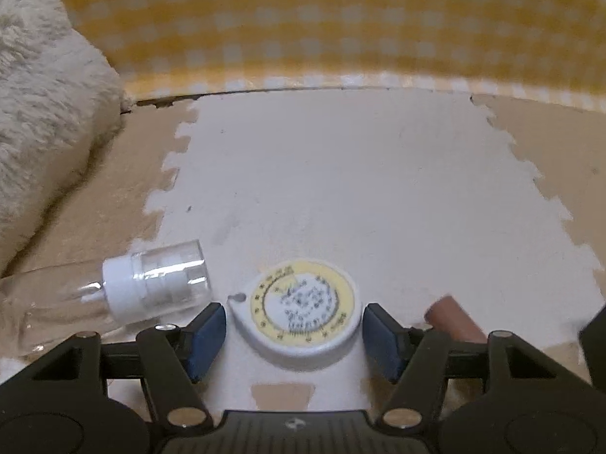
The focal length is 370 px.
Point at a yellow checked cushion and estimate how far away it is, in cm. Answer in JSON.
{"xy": [320, 7], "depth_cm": 28.1}
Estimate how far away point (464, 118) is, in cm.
30.0
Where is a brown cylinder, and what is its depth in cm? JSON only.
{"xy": [454, 316], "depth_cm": 13.7}
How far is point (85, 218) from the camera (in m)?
0.221
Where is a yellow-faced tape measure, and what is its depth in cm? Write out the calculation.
Position in the image: (298, 309)
Edges: (255, 340), (349, 278)
Span in pixels = sqrt((349 - 255)^2 + (340 - 278)^2) = 113 px
True span ≈ 4.7 cm
Depth = focal length * true span / span in pixels = 370 * 4.7 / 113 = 15.4 cm
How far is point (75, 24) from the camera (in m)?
0.269
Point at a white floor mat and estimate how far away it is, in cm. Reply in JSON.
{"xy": [369, 188], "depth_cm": 23.3}
